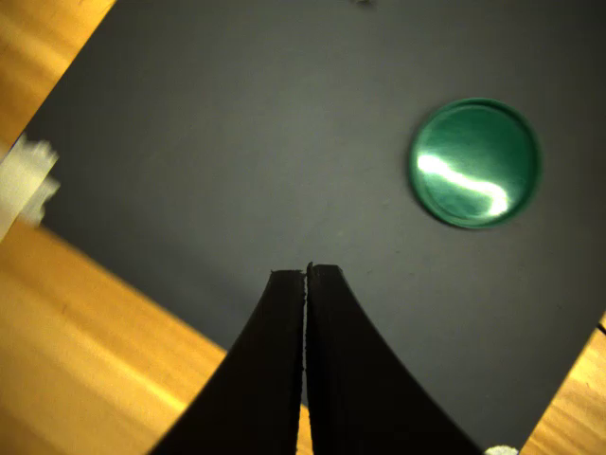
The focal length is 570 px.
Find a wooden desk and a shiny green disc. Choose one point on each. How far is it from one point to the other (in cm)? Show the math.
Wooden desk: at (85, 360), depth: about 32.9 cm
Shiny green disc: at (475, 162), depth: about 33.8 cm
Gap across the image: about 25.1 cm
Depth gap = 33.8 - 32.9 = 0.9 cm
Straight-line distance = sqrt(gap across the image^2 + depth gap^2) = sqrt(25.1^2 + 0.9^2) = 25.1 cm
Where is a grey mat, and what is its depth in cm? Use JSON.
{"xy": [246, 142], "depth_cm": 33.9}
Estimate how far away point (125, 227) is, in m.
0.331
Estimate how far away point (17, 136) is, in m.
0.340
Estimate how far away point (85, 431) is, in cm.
32.6
